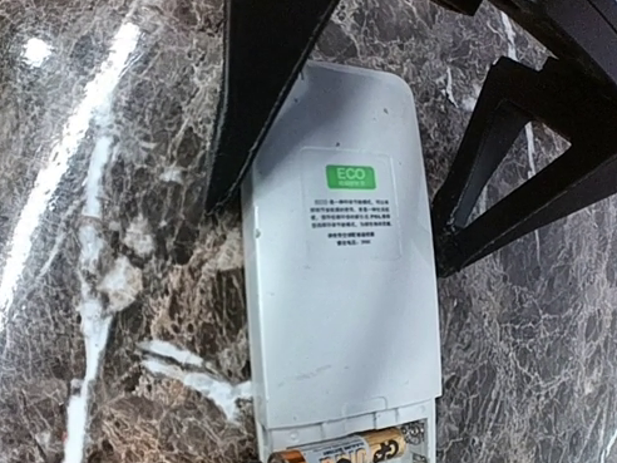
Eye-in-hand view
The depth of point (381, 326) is 11.4 centimetres.
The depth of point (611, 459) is 17.1 centimetres.
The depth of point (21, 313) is 9.6 centimetres.
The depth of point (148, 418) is 10.3 centimetres.
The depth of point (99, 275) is 10.5 centimetres.
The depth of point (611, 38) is 6.5 centimetres.
